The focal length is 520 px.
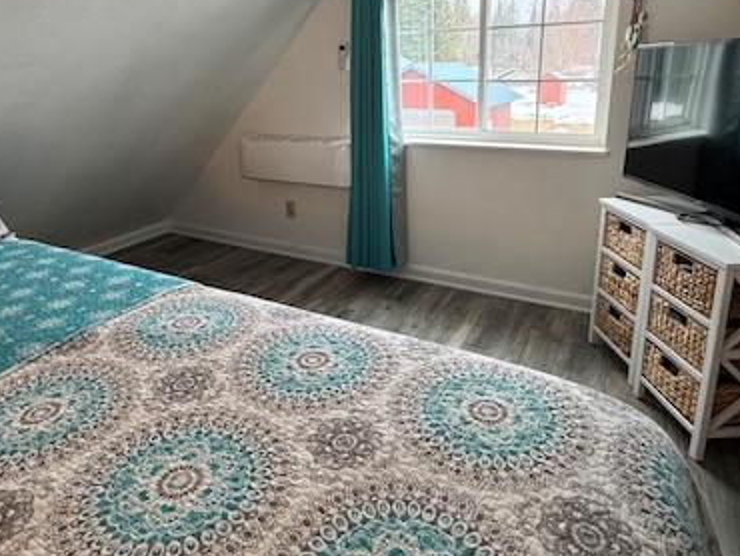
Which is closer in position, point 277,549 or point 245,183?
point 277,549

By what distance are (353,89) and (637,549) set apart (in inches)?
94.4

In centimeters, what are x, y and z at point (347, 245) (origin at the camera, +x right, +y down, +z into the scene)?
(-14, -22, 313)

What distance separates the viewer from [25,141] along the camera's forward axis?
2302 mm

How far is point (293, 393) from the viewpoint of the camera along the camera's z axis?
1085mm

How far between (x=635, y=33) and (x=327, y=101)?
1.65 meters

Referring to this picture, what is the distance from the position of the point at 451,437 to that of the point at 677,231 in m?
1.31

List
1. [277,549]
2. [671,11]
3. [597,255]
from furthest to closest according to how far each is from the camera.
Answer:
[597,255]
[671,11]
[277,549]

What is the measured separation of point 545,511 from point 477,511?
0.33ft

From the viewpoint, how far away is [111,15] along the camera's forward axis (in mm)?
1922

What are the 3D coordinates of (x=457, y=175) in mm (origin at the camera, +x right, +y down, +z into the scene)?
(472, -579, 2776)

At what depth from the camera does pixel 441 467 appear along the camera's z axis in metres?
0.91

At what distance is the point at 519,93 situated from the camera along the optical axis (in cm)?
258

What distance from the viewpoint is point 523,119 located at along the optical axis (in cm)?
263

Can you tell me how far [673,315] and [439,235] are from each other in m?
1.33

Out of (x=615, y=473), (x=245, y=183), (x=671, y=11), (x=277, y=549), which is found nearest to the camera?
(x=277, y=549)

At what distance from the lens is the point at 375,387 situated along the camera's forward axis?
1106 mm

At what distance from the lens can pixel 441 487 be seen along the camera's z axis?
872 millimetres

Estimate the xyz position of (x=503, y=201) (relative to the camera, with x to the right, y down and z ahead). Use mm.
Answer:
(697, -425, 2711)

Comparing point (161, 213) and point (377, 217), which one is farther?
point (161, 213)

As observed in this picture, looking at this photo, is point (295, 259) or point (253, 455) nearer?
point (253, 455)

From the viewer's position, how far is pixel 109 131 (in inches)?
102

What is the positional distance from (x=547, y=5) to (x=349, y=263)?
1.75m
